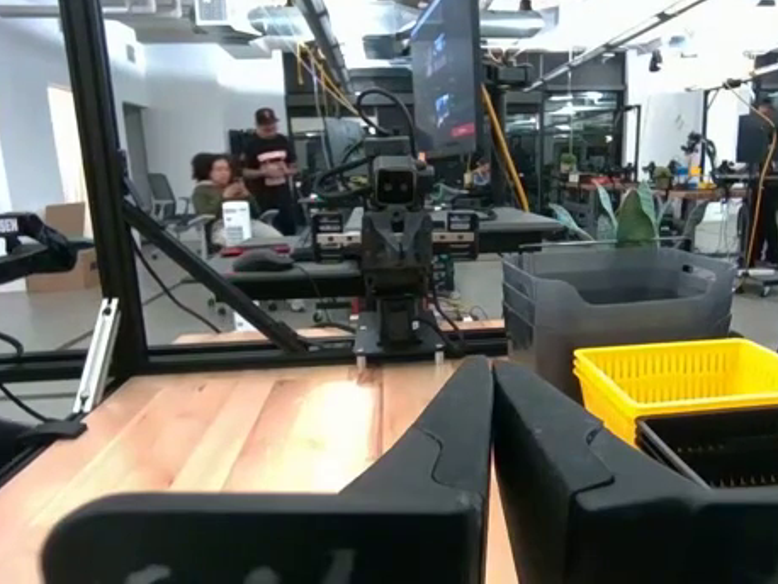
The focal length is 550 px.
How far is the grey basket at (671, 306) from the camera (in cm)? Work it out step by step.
Actual span: about 23.3 cm
Edges: (507, 327), (729, 322)
Span in pixels = sqrt((729 - 507)^2 + (327 - 322)^2) = 222 px
Depth = focal length * actual span / span in pixels = 550 * 23.3 / 222 = 57.7 cm
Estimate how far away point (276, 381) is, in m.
0.699
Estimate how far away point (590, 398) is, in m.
0.427
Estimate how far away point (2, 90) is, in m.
4.347
